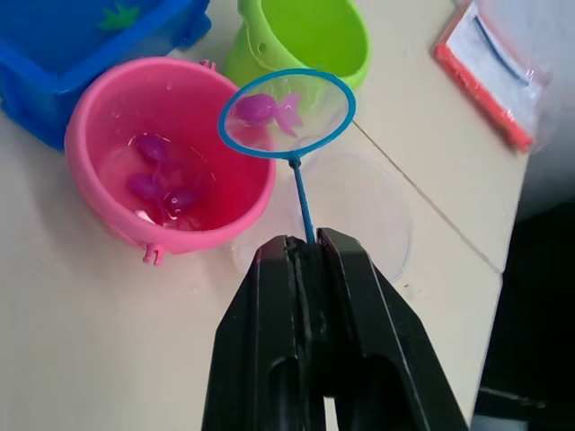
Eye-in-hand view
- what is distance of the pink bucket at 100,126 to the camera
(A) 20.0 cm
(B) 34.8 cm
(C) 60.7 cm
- A
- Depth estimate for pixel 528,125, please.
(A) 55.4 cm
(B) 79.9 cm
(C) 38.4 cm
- A
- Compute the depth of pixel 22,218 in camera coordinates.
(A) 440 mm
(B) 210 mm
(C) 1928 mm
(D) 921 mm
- B
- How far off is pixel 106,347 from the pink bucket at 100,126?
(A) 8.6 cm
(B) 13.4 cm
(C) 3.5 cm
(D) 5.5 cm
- B
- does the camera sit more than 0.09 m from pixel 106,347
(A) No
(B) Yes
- B
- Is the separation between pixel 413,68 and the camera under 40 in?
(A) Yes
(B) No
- A
